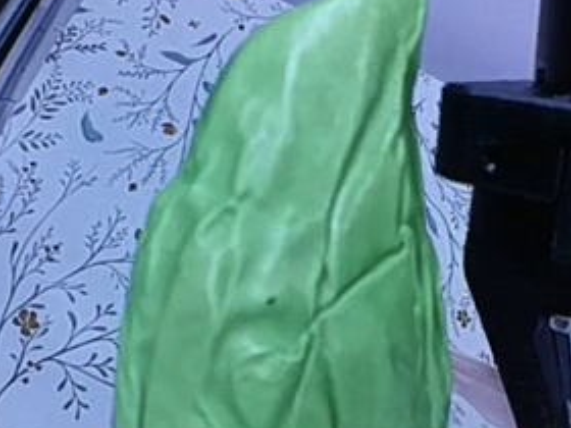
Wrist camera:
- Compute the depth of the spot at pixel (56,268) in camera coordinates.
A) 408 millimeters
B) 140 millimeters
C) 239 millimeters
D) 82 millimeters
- A)
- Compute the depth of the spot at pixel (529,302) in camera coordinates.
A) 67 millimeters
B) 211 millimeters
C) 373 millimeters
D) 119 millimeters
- D)
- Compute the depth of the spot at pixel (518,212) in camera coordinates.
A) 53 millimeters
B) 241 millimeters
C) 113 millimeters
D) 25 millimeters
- C)
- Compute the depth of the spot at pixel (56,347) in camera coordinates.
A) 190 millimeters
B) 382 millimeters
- B)
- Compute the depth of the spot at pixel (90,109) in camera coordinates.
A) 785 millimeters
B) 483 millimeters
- B)
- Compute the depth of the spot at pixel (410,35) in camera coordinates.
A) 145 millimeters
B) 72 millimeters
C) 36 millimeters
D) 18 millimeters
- B)
